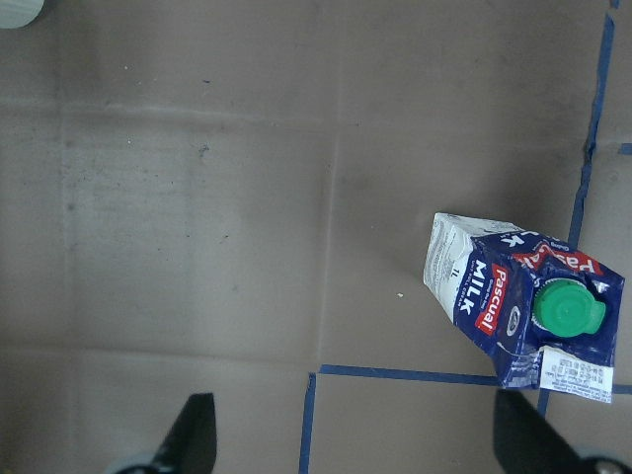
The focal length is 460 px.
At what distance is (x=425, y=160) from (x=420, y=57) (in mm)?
89

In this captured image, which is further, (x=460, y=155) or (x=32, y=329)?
(x=32, y=329)

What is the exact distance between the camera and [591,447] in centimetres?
47.3

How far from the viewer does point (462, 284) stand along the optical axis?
32.8 centimetres

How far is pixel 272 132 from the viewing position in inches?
16.34

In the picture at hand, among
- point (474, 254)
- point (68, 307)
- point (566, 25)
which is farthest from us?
point (68, 307)

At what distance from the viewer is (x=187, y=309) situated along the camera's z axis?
44.8 cm

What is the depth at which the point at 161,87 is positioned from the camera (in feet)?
1.338

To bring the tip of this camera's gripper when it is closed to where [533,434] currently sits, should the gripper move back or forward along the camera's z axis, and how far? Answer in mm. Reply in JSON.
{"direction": "back", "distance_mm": 43}

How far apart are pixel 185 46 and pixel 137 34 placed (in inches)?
1.67

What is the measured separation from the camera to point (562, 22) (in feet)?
1.295

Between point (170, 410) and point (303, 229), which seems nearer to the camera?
point (303, 229)

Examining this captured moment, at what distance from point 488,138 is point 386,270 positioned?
15.1cm

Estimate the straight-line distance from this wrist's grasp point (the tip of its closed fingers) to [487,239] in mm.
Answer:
192

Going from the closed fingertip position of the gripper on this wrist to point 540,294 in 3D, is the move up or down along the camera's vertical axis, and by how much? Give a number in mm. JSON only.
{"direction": "up", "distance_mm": 27}

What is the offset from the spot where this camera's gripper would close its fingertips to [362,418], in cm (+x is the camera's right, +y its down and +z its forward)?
(3.4, 12.6, 30.8)

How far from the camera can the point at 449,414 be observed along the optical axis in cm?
46.7

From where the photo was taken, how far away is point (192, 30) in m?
0.399

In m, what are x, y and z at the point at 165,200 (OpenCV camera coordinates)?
(-0.142, -0.035, 0.428)

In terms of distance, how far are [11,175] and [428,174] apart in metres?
0.386

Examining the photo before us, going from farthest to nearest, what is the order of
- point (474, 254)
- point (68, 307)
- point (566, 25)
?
point (68, 307) > point (566, 25) > point (474, 254)

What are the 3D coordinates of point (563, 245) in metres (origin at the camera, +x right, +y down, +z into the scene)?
(0.152, 0.004, 0.283)

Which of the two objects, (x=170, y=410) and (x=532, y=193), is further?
(x=170, y=410)

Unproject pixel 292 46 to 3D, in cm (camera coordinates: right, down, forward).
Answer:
(-2.1, -16.8, 40.1)

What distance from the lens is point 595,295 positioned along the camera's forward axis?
0.254 metres

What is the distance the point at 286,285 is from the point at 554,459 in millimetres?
344

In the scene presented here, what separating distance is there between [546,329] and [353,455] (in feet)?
0.984
